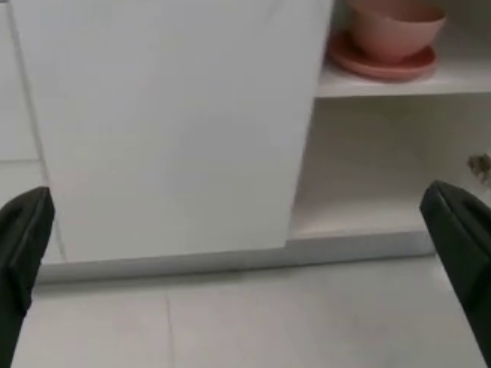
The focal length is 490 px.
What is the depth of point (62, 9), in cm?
57.4
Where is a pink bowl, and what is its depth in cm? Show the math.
Pixel: (395, 36)
Opposite edges: (352, 27), (440, 27)
Span in pixels = 440 - 352 = 88 px
True span ≈ 12.6 cm
Distance = focal length × true span / span in pixels = 490 × 12.6 / 88 = 70.2 cm
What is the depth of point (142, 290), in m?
0.916
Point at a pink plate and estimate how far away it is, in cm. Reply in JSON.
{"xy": [398, 72], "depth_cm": 72.4}
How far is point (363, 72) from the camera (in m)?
0.734
